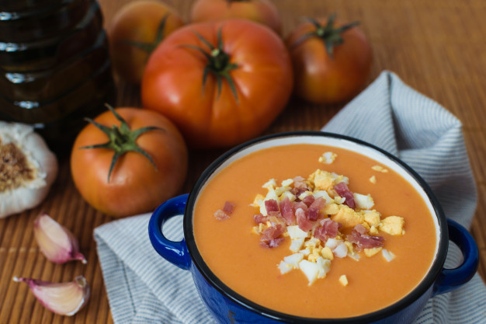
what depth is the diced ham piece @ <364, 238> at
around 15.0 in
Where along the depth axis is the green tomato calyx @ <121, 139>, counting from the camera?
around 19.0 in
Tell me the distance from the viewpoint to the surface at <284, 276>.
around 14.7 in
Would the bowl handle @ <468, 260> be more than 10 in from the camera in this shot? Reply YES or NO.
YES
please estimate depth for the surface at <166, 106>
around 20.6 in
Quick one: depth of the ripe red tomato @ <219, 81>?
around 20.3 in
Camera-to-surface at <463, 102> range?
around 23.1 in
How far off is the ripe red tomato @ <219, 81> from the bowl handle @ <468, 260>?
around 7.9 in
